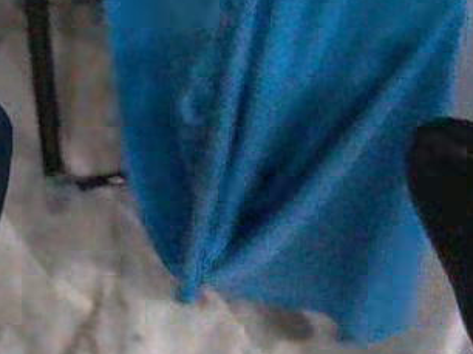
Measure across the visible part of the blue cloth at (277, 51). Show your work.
True size: about 32.4 cm
Opposite edges: (120, 88), (463, 9)
Size in the image = sqrt((463 - 120)^2 + (88 - 9)^2) = 352 px
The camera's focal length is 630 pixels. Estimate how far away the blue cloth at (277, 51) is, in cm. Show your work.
Depth = focal length * true size / size in the image = 630 * 32.4 / 352 = 58.0 cm
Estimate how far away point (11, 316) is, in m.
0.899
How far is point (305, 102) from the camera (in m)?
0.579
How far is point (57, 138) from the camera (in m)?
1.008
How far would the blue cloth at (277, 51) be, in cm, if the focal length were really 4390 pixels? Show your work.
Depth = focal length * true size / size in the image = 4390 * 32.4 / 352 = 404.1 cm
